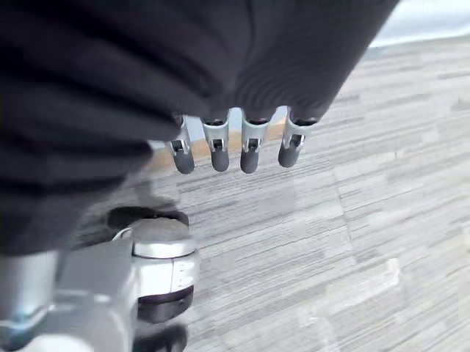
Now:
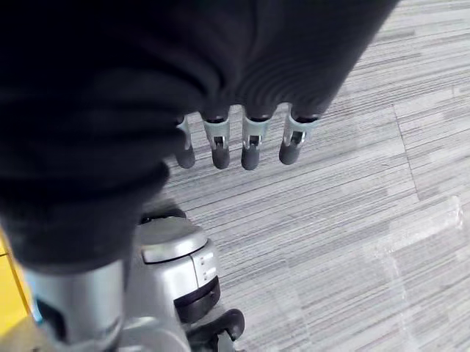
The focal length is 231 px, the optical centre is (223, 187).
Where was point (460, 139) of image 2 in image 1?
[401, 201]
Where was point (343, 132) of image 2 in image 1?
[281, 194]
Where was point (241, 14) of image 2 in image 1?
on the gripper
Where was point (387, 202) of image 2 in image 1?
[324, 265]
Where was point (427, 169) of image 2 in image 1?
[365, 231]
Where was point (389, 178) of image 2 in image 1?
[326, 240]
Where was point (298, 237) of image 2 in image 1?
[230, 302]
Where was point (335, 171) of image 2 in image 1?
[271, 234]
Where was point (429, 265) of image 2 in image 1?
[366, 329]
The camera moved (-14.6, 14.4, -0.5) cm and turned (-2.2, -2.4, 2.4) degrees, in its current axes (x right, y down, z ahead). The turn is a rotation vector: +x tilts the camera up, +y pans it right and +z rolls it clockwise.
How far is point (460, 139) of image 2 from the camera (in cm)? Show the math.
Match in image 1: (401, 201)
Lens distortion: small
Without the rotation = (401, 201) rotated by (2.2, 2.4, -2.4) degrees = (417, 185)
Shift in y = 185 - 139 = 46 px
Pixels from centre = 185 - 187 = -2 px
Depth = (focal length * move down - pixels from centre * move ahead) / shift = (231 * 14.4 - (-2) * (-0.5)) / 46 = (3326.4 - 1) / 46 = 3325.4 / 46 = 72.3 cm
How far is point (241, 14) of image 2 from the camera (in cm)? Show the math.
Match in image 1: it moves with the camera, so can't triangulate
Depth by eye ≈ 4.6 cm
